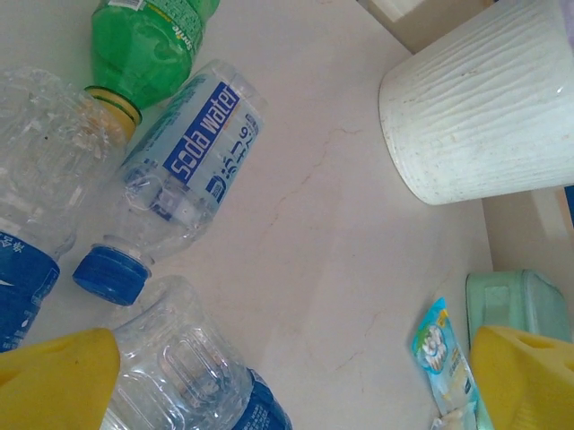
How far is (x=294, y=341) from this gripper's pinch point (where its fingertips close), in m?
0.208

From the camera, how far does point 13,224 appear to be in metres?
0.130

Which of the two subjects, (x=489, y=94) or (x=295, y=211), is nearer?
(x=295, y=211)

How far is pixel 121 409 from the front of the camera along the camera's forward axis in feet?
0.508

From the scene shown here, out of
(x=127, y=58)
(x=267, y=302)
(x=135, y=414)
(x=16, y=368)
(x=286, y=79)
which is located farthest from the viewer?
(x=286, y=79)

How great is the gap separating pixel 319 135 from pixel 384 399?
280 mm

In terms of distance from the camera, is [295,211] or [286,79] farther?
[286,79]

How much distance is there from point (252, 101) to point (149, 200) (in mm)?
100

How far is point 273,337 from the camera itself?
0.907ft

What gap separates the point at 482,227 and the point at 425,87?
0.370 m

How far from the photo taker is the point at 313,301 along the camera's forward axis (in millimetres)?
315

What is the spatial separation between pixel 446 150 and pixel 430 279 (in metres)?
0.175

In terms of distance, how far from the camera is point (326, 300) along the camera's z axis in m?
0.326

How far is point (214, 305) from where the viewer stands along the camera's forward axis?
0.808 ft

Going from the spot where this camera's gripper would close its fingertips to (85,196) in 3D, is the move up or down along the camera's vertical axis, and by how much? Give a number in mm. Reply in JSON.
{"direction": "up", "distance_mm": 43}

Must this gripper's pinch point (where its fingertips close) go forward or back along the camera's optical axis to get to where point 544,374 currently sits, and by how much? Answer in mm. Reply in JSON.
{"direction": "back", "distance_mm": 27}

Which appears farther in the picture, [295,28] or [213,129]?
[295,28]

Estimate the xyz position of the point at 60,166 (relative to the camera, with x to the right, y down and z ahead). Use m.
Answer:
(-0.095, -0.020, 0.146)

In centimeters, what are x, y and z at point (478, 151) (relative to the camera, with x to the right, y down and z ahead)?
(21.9, -7.2, 40.1)

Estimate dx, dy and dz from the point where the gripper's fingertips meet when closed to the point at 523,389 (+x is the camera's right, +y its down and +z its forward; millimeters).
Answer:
(48, 2, -20)

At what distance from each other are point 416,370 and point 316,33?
0.410 metres

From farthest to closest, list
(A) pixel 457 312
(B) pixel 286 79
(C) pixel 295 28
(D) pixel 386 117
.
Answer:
(A) pixel 457 312
(D) pixel 386 117
(C) pixel 295 28
(B) pixel 286 79

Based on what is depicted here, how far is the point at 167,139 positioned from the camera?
7.43 inches

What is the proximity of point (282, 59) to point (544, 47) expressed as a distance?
25.1 cm

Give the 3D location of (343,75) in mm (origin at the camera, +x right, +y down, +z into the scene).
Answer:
(68, -171, 432)

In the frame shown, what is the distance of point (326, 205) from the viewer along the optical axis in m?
0.356

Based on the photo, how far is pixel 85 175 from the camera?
6.10 inches
